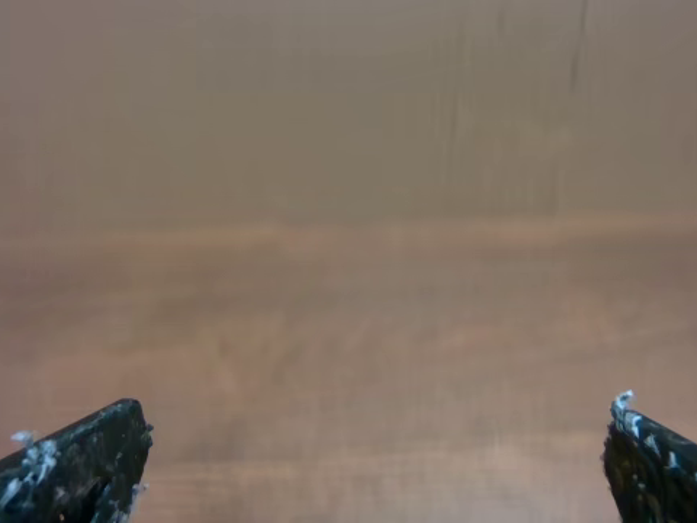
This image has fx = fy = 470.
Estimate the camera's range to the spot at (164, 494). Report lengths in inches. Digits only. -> 10.9
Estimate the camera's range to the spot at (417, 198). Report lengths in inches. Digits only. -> 24.6
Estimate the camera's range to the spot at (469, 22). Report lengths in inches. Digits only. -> 20.8
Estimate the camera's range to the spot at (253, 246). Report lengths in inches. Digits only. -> 21.8
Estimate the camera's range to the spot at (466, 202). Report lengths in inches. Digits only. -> 24.8
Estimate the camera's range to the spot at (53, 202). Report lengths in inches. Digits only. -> 24.0
